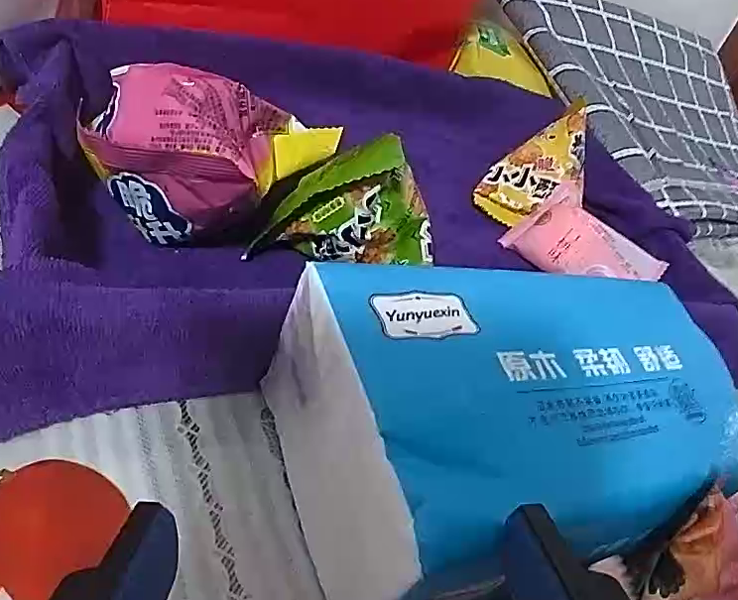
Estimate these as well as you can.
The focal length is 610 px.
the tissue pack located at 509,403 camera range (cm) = 14.2
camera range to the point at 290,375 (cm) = 17.1
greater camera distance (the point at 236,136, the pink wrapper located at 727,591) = point at 236,136
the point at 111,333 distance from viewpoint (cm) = 15.2
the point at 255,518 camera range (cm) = 16.2
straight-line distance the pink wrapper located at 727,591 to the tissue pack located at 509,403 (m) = 0.096
